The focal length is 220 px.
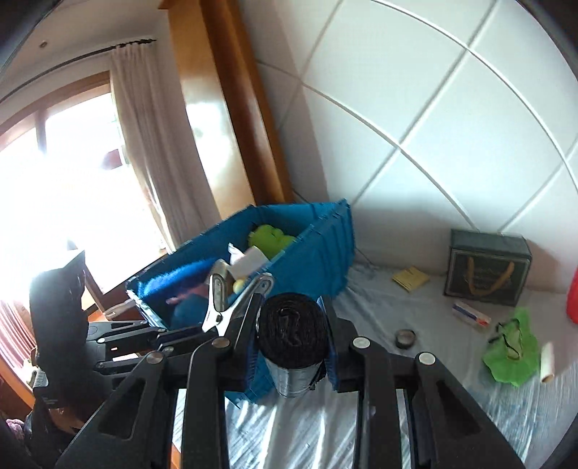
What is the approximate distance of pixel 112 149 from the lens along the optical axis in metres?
1.09

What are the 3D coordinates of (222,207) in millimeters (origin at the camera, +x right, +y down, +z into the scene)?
(-330, -180, 1054)

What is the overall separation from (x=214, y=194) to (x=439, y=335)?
3.584ft

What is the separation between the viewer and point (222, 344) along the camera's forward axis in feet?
0.26

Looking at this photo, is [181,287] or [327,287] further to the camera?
[327,287]

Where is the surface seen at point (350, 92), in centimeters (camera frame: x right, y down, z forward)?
(19.9, -49.5, 58.2)

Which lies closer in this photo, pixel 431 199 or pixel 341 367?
pixel 341 367

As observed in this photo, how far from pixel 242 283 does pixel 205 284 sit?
0.15 meters

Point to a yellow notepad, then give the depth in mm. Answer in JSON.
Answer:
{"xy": [411, 278], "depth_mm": 682}

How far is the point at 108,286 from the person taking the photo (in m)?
1.26

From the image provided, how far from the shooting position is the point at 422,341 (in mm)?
463

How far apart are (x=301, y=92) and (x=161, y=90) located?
4.191 ft

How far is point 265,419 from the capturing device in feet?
1.27

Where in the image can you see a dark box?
(488, 269)

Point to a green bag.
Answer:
(511, 350)

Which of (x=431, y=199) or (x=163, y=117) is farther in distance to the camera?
(x=163, y=117)

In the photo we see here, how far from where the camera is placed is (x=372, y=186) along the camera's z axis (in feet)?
2.33

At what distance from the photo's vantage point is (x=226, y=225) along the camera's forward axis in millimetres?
766

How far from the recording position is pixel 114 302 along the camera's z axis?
118.5 centimetres

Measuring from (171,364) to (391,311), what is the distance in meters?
0.65

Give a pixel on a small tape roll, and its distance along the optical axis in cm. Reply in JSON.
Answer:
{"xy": [406, 337], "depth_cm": 47.8}
